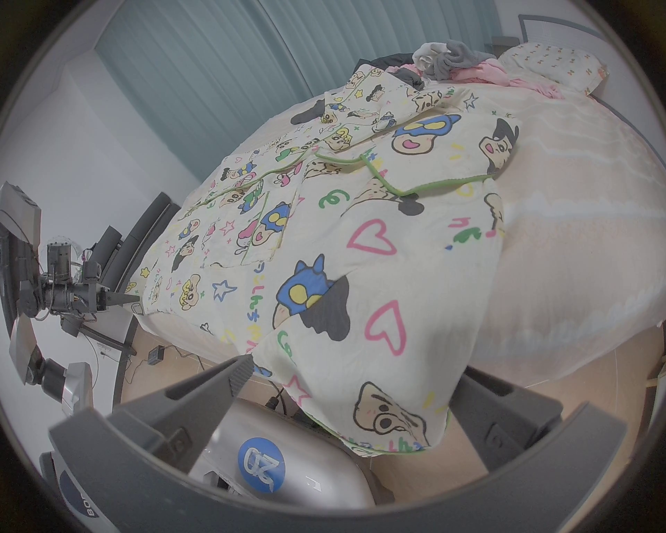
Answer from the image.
Can you tell if the surface at column 308, row 361 is more than 40 mm away from the camera?

Yes

Tell me: the surface at column 240, row 287 or the surface at column 204, row 123, which is nearer the camera?

surface at column 240, row 287

Judging by depth only, is the surface at column 188, row 236 nearer to the viewer than the surface at column 192, row 128?

Yes

Give an estimate of the distance between the surface at column 188, row 236 and the surface at column 204, row 123. (in millimetres) Just the number.

1988

Give an estimate of the distance between the surface at column 347, row 165 and the surface at column 240, row 287. (in millimetres) Just the number.

138

